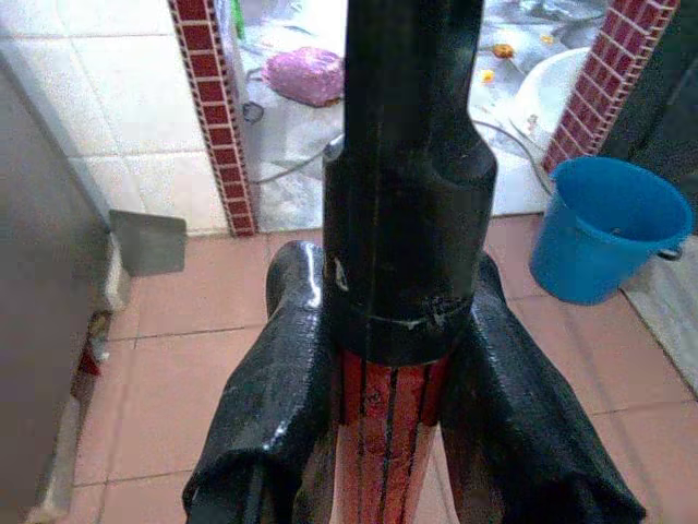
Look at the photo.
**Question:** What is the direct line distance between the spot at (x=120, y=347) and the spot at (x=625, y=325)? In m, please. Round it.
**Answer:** 1.02

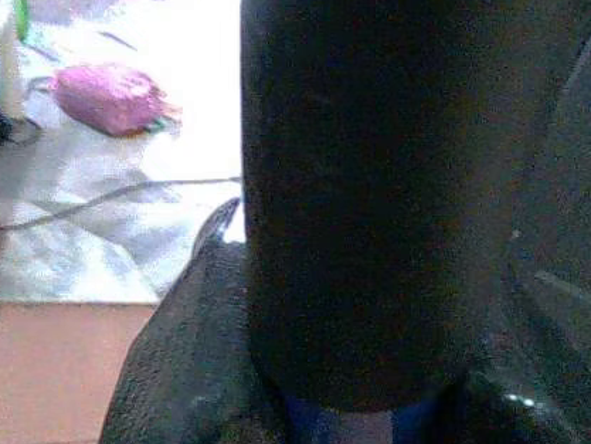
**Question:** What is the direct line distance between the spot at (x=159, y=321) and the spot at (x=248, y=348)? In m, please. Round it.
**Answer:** 0.01

